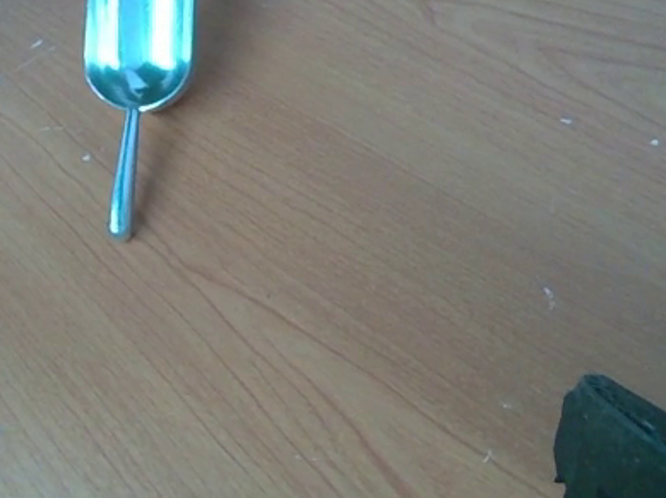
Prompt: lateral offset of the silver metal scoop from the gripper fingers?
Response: 57 millimetres to the left

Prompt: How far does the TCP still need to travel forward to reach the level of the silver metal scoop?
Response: 268 millimetres

